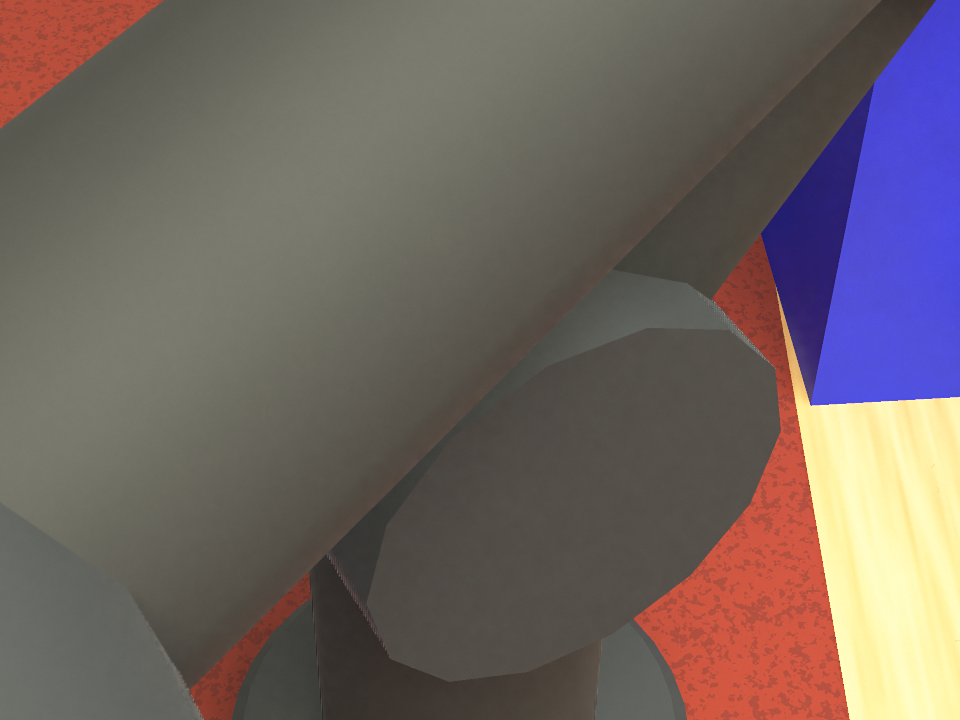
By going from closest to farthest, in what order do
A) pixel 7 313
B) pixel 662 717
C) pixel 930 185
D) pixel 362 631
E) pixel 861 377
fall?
pixel 7 313, pixel 362 631, pixel 662 717, pixel 930 185, pixel 861 377

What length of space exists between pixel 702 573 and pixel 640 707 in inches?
3.36

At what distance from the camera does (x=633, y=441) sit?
0.360m

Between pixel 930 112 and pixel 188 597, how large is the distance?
0.373 m

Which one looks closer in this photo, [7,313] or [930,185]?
[7,313]

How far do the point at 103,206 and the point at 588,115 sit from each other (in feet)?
0.222

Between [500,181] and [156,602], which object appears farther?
[500,181]

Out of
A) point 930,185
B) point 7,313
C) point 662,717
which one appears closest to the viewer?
point 7,313

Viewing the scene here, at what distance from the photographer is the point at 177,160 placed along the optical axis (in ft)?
0.755

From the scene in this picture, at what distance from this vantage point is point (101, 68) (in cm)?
24.7

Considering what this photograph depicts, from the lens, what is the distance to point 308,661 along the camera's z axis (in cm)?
51.5

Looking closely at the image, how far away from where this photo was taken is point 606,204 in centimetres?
26.1

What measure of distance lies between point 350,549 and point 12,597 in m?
0.159

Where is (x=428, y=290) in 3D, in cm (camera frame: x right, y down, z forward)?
(-0.7, -0.9, 24.0)

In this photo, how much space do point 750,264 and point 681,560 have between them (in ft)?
0.982

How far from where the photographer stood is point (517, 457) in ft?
1.131

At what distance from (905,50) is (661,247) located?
20.6cm

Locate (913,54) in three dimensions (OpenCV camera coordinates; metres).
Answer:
(0.123, -0.087, 0.529)

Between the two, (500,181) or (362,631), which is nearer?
(500,181)

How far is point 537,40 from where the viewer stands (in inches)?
9.77

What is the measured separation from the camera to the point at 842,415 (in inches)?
24.78

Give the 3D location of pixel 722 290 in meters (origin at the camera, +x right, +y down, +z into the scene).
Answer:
(0.088, -0.025, 0.673)

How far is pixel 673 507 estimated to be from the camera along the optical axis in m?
0.383
